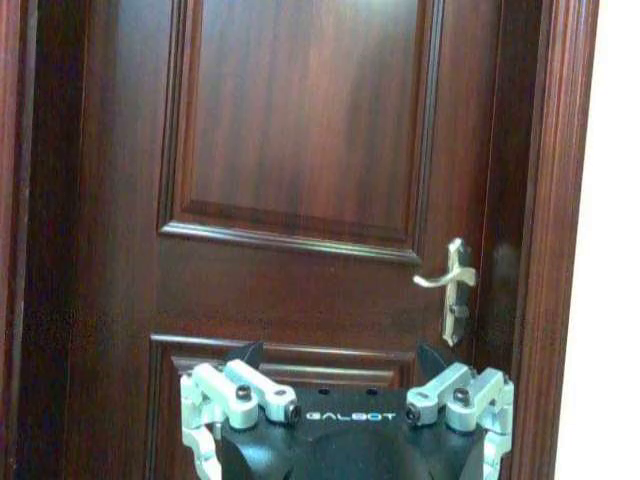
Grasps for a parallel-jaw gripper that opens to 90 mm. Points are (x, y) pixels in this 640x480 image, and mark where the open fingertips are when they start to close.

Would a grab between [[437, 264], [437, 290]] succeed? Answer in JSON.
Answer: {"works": true}

